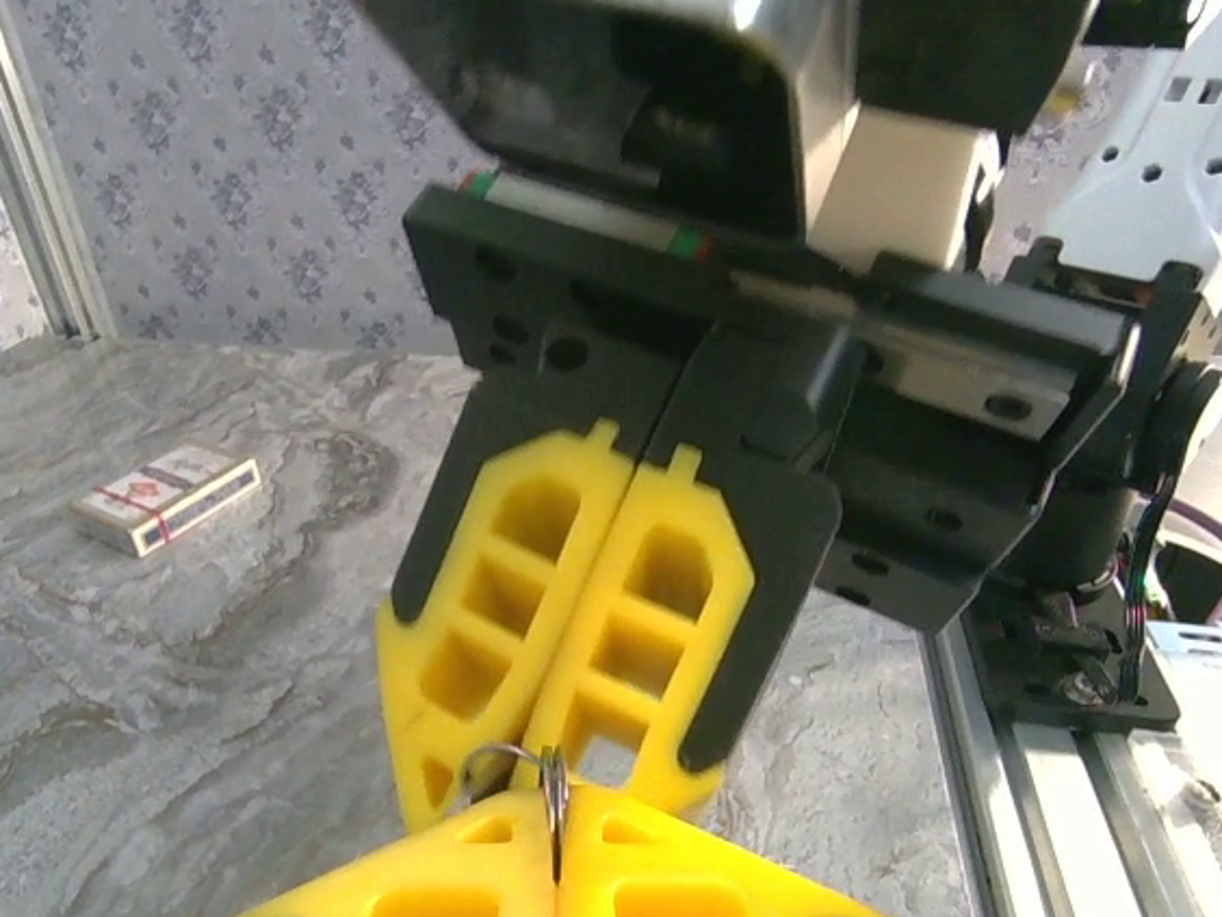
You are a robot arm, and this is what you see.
Operator: how long is the box near (x=154, y=504)
Roughly is fine. Spell it out.
Robot: nine centimetres
